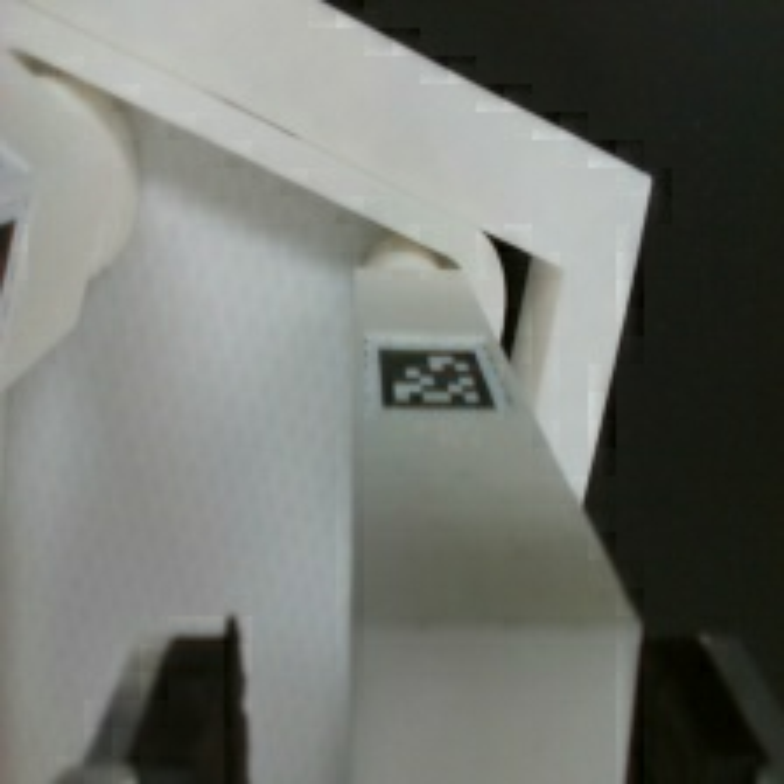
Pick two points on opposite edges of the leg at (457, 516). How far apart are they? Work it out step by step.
Real span ≈ 3.0 cm
Edges: (358, 515), (585, 519)
Apparent span = √((585 - 358)² + (519 - 515)²) = 227 px
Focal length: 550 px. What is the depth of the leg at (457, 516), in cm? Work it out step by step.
Depth = focal length × real span / apparent span = 550 × 3.0 / 227 = 7.3 cm
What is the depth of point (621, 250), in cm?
15.8
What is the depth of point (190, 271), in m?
0.179
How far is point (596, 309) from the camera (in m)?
0.161
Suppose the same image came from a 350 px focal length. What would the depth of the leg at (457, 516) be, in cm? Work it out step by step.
Depth = focal length × real span / apparent span = 350 × 3.0 / 227 = 4.6 cm
